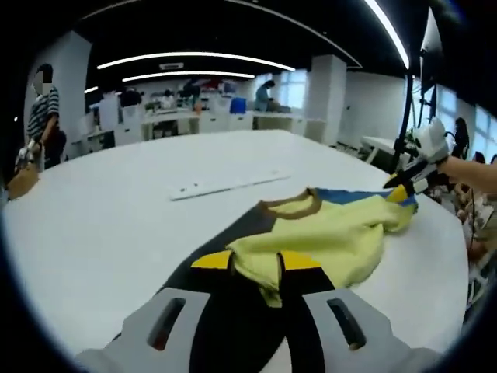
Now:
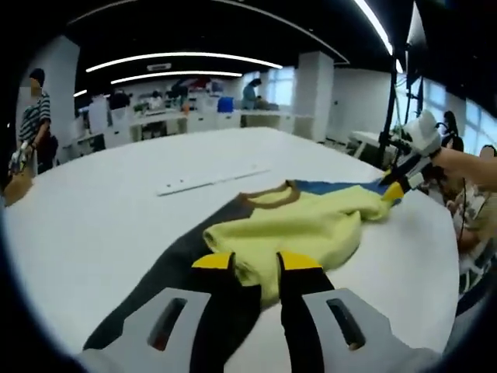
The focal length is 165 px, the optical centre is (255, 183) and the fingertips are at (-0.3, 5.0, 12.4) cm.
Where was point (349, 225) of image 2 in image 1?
[373, 239]
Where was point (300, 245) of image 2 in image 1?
[325, 260]
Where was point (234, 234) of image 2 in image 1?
[258, 249]
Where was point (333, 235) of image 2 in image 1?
[358, 250]
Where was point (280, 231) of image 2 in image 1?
[305, 245]
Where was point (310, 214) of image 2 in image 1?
[335, 227]
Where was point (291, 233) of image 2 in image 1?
[316, 247]
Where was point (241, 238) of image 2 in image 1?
[265, 253]
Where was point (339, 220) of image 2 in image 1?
[364, 233]
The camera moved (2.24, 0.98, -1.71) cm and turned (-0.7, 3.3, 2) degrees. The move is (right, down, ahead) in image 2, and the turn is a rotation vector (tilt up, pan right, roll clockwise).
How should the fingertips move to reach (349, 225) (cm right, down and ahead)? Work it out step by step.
Match in image 1: (373, 239)
Lens distortion: too large to triangulate
Depth by eye ≈ 21.1 cm
Right of the camera ≈ 14.0 cm
Down from the camera ≈ 6.3 cm
From the fingertips = (right, down, depth) − fingertips = (14.0, 6.3, 21.1) − (-0.3, 5.0, 12.4) = (14.3, 1.3, 8.7) cm
Between the fingers? no
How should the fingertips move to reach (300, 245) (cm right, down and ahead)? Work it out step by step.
Match in image 1: (325, 260)
Lens distortion: too large to triangulate
Depth by eye ≈ 19.1 cm
Right of the camera ≈ 5.6 cm
Down from the camera ≈ 7.8 cm
From the fingertips = (right, down, depth) − fingertips = (5.6, 7.8, 19.1) − (-0.3, 5.0, 12.4) = (5.9, 2.8, 6.7) cm
Between the fingers? no
